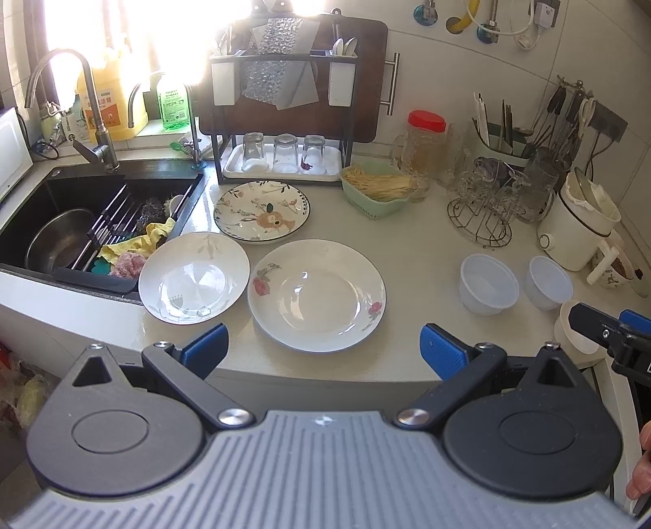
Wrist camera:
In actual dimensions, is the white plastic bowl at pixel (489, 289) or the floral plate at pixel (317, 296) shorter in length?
white plastic bowl
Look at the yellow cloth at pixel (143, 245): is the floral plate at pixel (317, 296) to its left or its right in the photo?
right
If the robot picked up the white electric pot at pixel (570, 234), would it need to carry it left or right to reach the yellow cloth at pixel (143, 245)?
left
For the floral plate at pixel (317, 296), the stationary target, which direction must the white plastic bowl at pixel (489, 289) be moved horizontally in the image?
left
